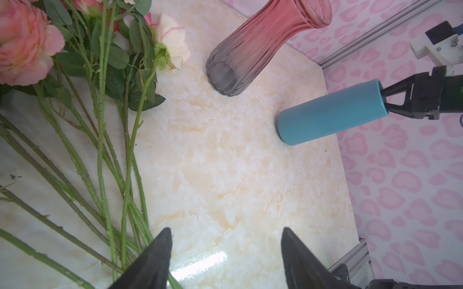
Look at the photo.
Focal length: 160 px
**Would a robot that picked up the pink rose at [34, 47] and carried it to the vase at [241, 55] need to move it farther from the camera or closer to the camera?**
farther

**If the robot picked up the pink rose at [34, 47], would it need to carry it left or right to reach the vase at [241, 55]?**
right

